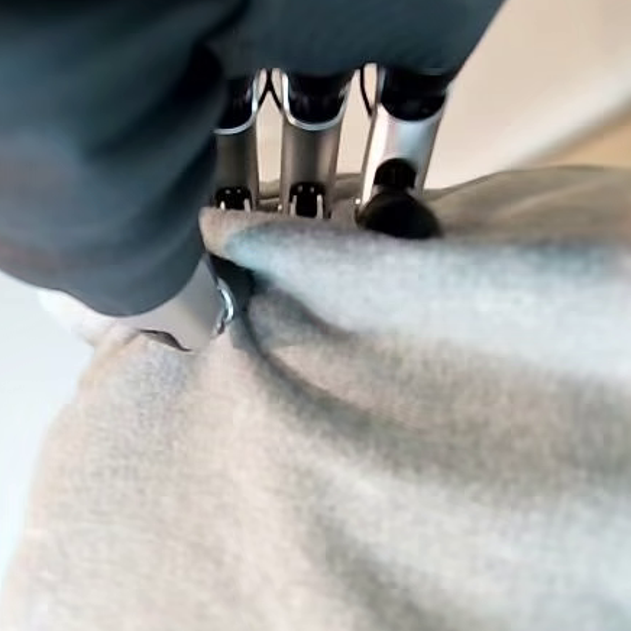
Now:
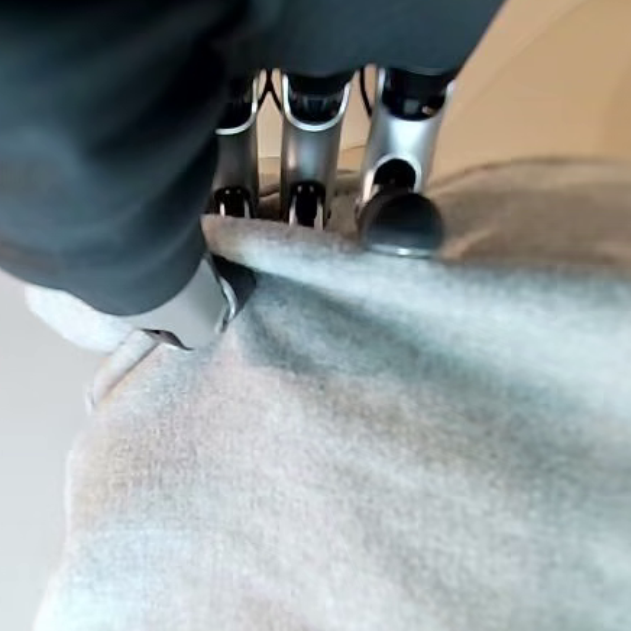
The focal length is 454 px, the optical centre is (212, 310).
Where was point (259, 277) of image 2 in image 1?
moved
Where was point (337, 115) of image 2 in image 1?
on the gripper
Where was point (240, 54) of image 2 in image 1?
on the gripper
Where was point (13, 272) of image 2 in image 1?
on the gripper
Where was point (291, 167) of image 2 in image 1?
on the gripper
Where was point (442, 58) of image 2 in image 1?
on the gripper
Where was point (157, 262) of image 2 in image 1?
on the gripper
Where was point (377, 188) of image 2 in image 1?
on the gripper
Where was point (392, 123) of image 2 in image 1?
on the gripper
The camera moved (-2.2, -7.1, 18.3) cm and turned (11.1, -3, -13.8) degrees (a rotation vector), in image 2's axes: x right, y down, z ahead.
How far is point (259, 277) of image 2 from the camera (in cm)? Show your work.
Match in image 1: it moved, so can't triangulate
Depth ≈ 12.1 cm
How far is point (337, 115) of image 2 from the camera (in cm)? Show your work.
Match in image 1: it moves with the camera, so can't triangulate
Depth ≈ 12.6 cm
